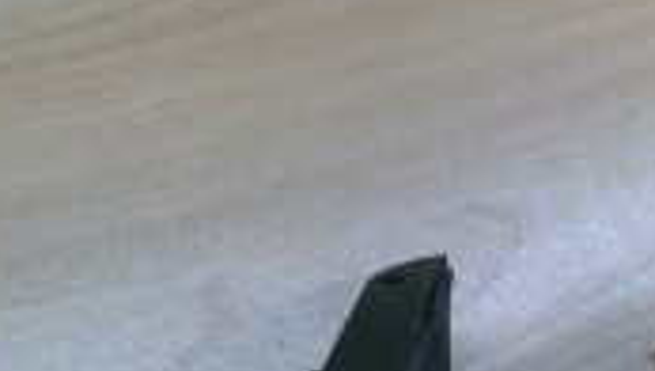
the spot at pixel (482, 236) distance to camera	12cm
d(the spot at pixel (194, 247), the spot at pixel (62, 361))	2cm
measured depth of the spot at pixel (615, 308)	11cm
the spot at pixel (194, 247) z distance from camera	12cm
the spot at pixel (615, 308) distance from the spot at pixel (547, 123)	3cm
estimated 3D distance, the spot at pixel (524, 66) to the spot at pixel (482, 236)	3cm
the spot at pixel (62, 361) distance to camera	12cm
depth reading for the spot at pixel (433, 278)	9cm
